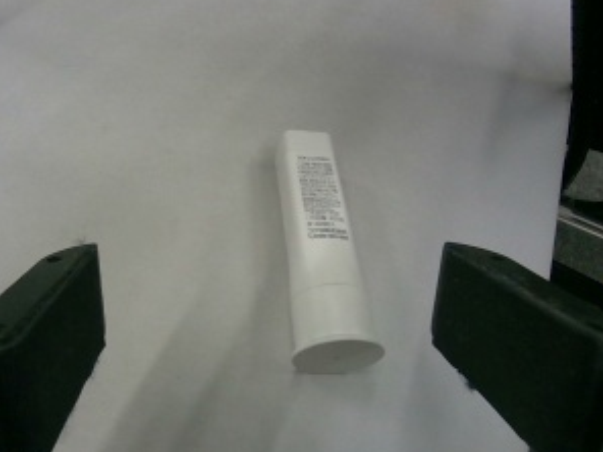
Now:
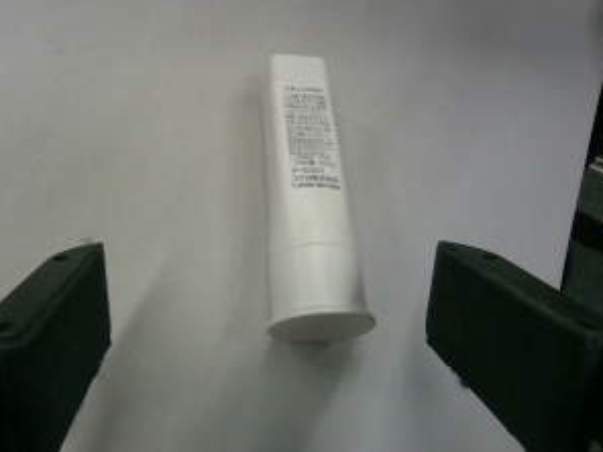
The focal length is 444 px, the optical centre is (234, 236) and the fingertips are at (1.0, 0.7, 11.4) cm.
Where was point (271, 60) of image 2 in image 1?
[285, 134]
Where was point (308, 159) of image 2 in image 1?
[320, 215]
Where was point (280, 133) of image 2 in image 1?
[295, 193]
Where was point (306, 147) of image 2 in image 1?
[318, 205]
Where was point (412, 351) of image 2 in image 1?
[418, 378]
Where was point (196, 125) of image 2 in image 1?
[220, 188]
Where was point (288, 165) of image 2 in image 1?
[304, 220]
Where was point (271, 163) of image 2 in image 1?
[288, 219]
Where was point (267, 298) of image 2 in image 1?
[290, 333]
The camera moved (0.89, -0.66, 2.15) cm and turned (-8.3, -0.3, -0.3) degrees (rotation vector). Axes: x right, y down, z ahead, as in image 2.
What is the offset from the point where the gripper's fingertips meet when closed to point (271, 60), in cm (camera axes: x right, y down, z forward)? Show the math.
Match in image 1: (285, 134)
Lens distortion: small
Without the rotation = (285, 134) rotated by (8.3, 0.3, 0.3) degrees = (290, 64)
Disparity in x = 290 − 271 = 19 px
Pixels from centre = 290 − 234 = 56 px
Depth = (focal length × move right − pixels from centre × move ahead) / disparity = (444 × 0.89 − 56 × 2.15) / 19 = (395.16 − 120.4) / 19 = 274.76 / 19 = 14.5 cm
Right of the camera = (x − centre x) × depth / focal length = (271 − 234) × 14.5 / 444 = 1.2 cm
Down from the camera = (y − centre y) × depth / focal length = (60 − 236) × 14.5 / 444 = -5.7 cm
From the fingertips = (right, down, depth) − fingertips = (1.2, -5.7, 14.5) − (1.0, 0.7, 11.4) = (0.2, -6.4, 3.1) cm
Between the fingers? no
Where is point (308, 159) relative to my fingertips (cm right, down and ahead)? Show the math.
Match in image 1: (320, 215)
Lens distortion: small
Without the rotation = (320, 215) rotated by (8.3, 0.3, 0.3) degrees = (324, 150)
Disparity in x = 324 − 308 = 16 px
Pixels from centre = 324 − 234 = 90 px
Depth = (focal length × move right − pixels from centre × move ahead) / disparity = (444 × 0.89 − 90 × 2.15) / 16 = (395.16 − 193.5) / 16 = 201.66 / 16 = 12.6 cm
Right of the camera = (x − centre x) × depth / focal length = (308 − 234) × 12.6 / 444 = 2.1 cm
Down from the camera = (y − centre y) × depth / focal length = (159 − 236) × 12.6 / 444 = -2.2 cm
From the fingertips = (right, down, depth) − fingertips = (2.1, -2.2, 12.6) − (1.0, 0.7, 11.4) = (1.1, -2.9, 1.2) cm
Between the fingers? no
